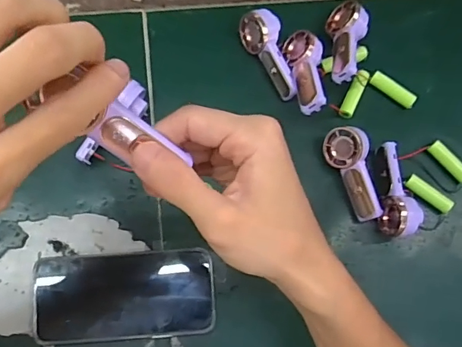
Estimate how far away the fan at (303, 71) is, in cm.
44.9
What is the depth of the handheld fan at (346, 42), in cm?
45.8
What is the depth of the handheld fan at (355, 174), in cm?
45.3
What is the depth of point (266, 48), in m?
0.442
